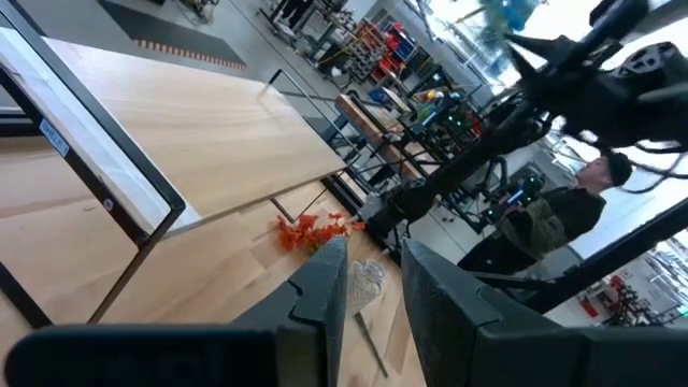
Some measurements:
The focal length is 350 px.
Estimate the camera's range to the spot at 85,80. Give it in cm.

27.9

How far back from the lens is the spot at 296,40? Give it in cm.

439.2

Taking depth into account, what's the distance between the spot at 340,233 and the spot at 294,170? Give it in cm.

24.4

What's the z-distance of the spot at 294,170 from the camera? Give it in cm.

43.3

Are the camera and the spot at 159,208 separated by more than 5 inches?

Yes.

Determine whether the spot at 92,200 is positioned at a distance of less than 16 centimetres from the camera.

No.

